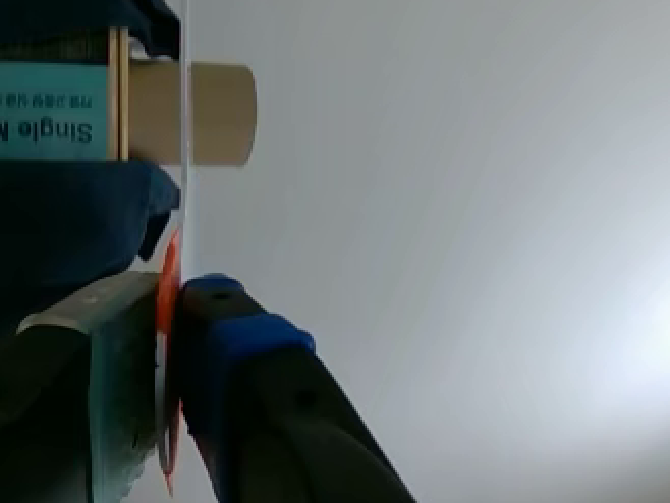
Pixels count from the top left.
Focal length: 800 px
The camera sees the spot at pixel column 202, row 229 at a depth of 131.4 centimeters.
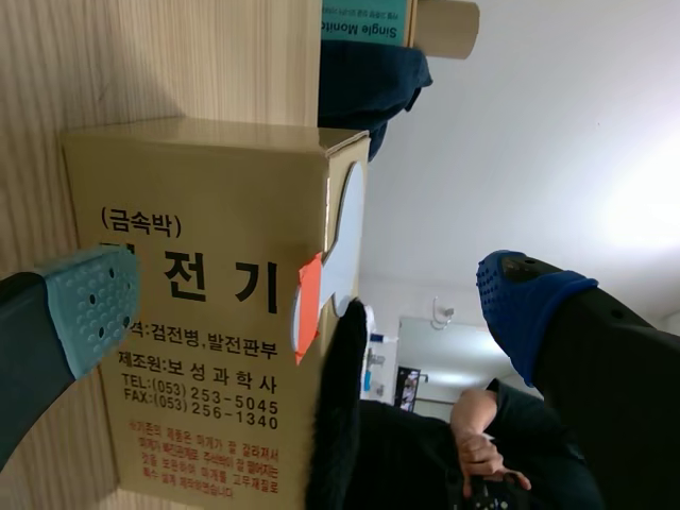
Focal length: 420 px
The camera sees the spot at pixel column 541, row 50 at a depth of 105.5 centimeters.
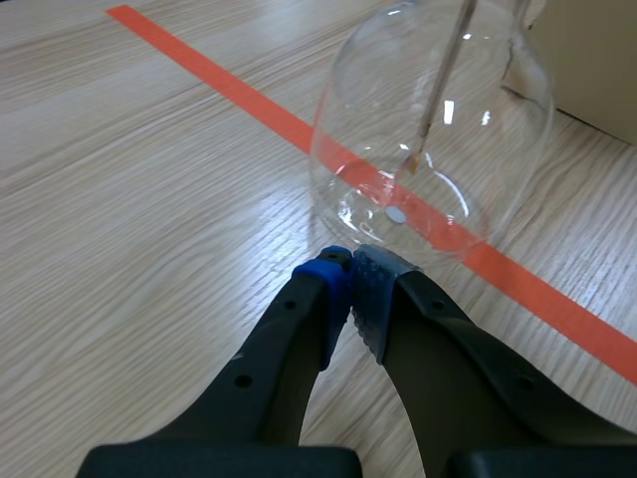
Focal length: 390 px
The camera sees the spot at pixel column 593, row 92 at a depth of 24.7 centimeters.
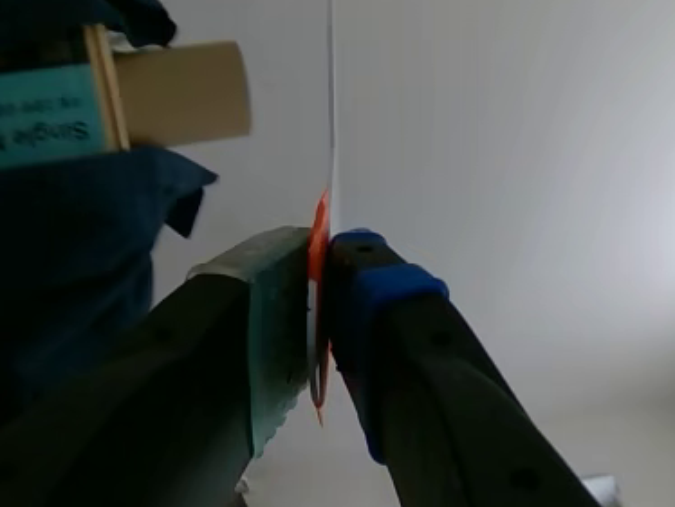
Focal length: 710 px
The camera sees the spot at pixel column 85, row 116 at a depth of 51.4 centimeters.
